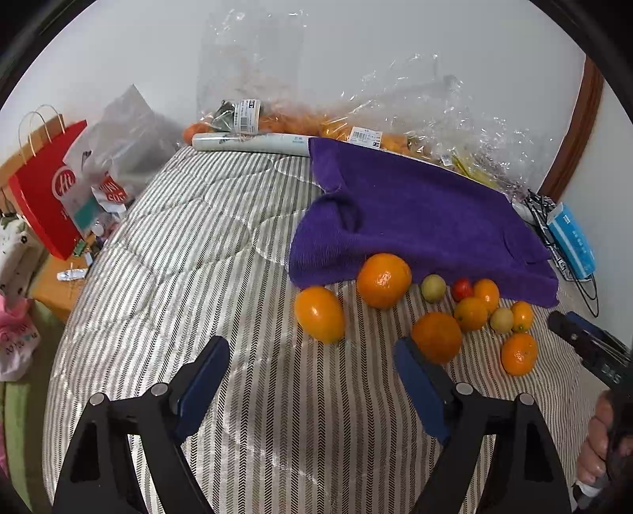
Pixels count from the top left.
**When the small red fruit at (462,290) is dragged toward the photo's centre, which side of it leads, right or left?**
left

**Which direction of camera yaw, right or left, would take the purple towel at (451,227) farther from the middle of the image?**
left

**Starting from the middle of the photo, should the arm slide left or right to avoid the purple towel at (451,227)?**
left

